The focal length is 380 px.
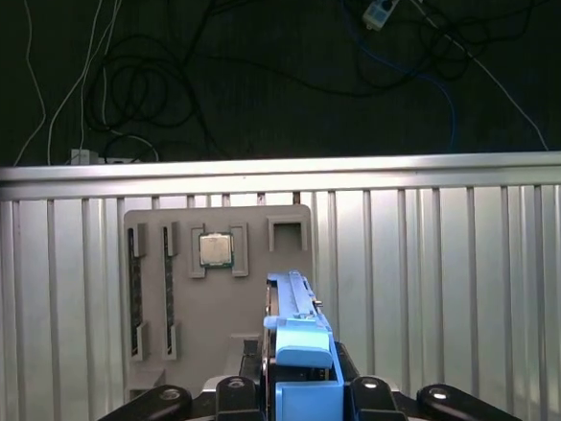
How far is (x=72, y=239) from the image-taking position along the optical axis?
427 mm

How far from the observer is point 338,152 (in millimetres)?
1290

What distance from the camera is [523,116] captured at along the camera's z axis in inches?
51.21

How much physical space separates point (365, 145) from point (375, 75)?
24.1 cm

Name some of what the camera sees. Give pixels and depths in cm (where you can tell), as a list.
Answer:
- table (450, 265): 43.6 cm
- blue-railed disk (296, 307)
- grey parts tray (163, 361): 41.8 cm

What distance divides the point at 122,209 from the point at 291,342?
35.9 cm

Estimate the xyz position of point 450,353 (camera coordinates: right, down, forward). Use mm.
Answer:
(196, 165, 435)

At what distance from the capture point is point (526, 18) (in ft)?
4.25

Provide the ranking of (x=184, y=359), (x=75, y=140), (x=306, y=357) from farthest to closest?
(x=75, y=140) → (x=184, y=359) → (x=306, y=357)

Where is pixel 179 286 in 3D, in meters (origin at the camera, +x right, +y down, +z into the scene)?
(-0.112, 0.084, 0.418)

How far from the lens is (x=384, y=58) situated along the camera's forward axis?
128.8 centimetres

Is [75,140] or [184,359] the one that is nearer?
[184,359]

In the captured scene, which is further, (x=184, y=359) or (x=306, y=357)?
(x=184, y=359)

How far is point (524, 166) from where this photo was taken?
1.432 feet

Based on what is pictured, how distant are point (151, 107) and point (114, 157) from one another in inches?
8.22

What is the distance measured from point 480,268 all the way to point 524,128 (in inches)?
43.83

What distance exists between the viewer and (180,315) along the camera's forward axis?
1.374ft

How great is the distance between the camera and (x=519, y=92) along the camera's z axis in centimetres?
129.9
